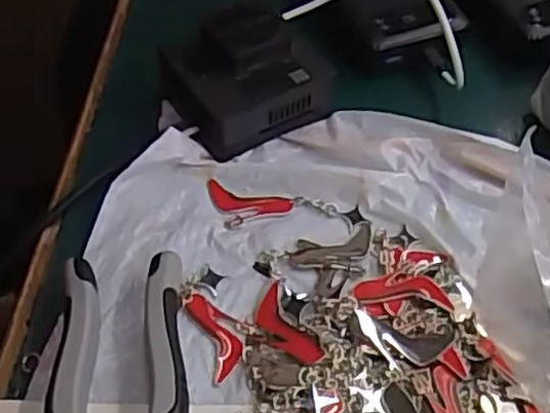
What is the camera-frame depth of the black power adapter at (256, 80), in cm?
39.8
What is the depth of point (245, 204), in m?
0.370
